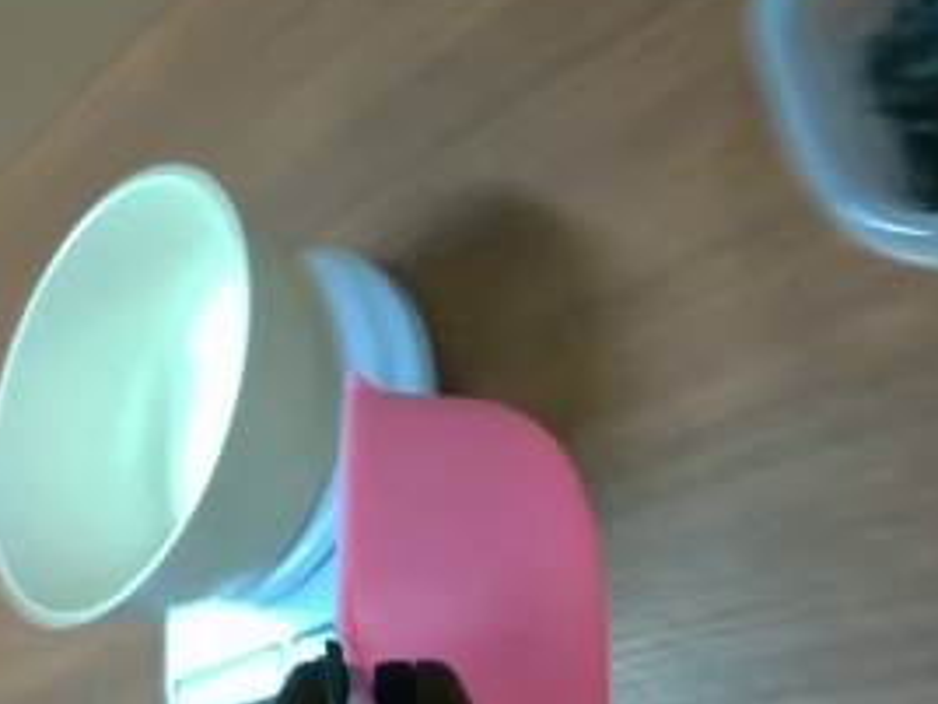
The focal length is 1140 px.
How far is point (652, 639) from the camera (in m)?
0.34
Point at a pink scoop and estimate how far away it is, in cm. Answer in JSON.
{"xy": [470, 534], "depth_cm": 13.7}
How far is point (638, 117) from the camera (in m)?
0.40
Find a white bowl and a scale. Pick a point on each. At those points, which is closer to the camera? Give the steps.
White bowl: at (166, 408), depth ≈ 48.7 cm
Scale: at (253, 632), depth ≈ 43.3 cm
Comparison: 43.3 < 48.7
Closer: scale
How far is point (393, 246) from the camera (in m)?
0.48
